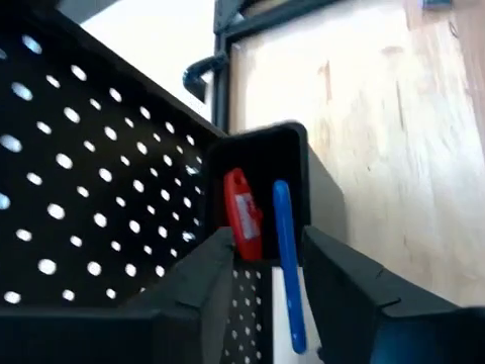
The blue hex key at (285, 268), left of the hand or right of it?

Right, as far as I can tell.

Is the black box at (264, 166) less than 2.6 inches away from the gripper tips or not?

No.

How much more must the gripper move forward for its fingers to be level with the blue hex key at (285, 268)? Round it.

The blue hex key at (285, 268): 2 inches.

